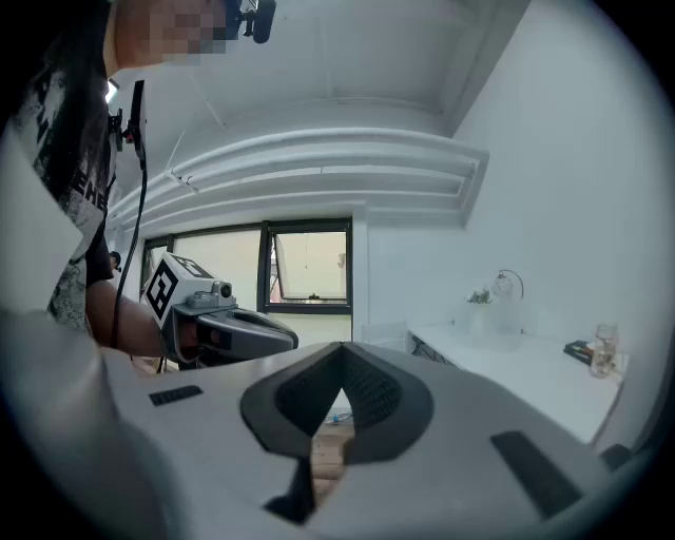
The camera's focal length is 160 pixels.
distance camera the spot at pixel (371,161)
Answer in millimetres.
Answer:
Roughly 1046 millimetres
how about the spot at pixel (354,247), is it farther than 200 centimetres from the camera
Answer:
No
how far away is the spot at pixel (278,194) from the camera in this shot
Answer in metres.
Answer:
Roughly 1.356 metres
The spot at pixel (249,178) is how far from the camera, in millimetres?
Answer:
Roughly 1212 millimetres
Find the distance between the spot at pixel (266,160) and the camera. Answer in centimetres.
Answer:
Roughly 101.8 centimetres
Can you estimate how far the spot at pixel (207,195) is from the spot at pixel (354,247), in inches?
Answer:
Roughly 66.5 inches
